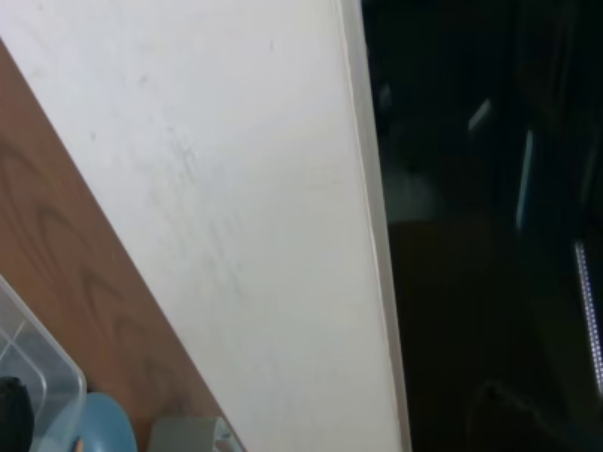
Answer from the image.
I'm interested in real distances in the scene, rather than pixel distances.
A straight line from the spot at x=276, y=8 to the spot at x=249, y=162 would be 18.9 cm long.
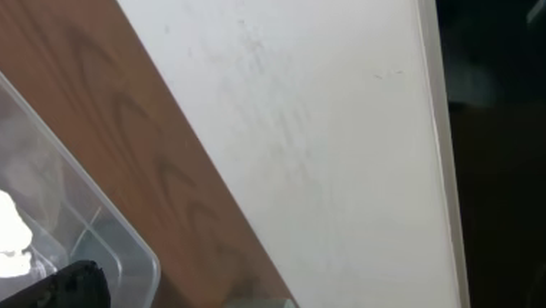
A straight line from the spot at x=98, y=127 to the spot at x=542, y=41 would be 55.7 cm long.
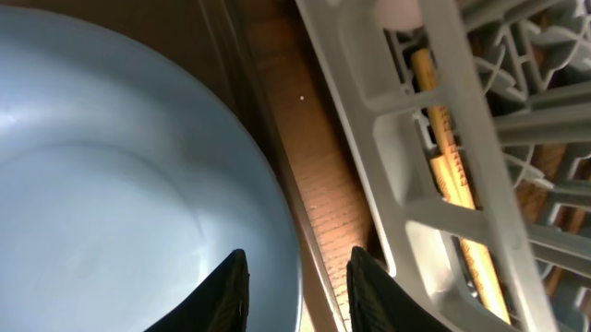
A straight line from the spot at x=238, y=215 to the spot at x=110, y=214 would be 6.5 cm long.
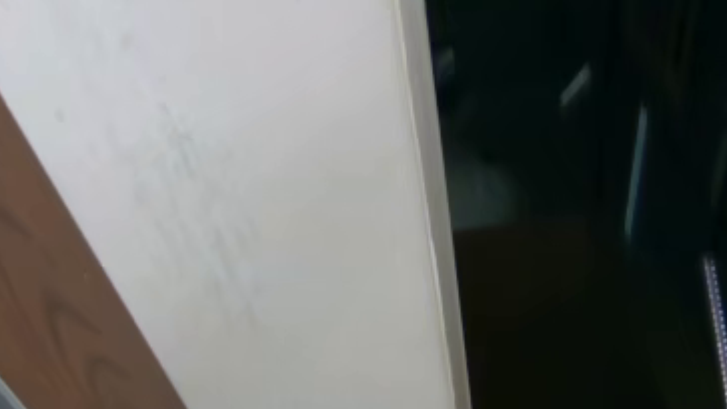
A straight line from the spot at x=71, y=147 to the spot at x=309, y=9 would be 26.5 cm long.
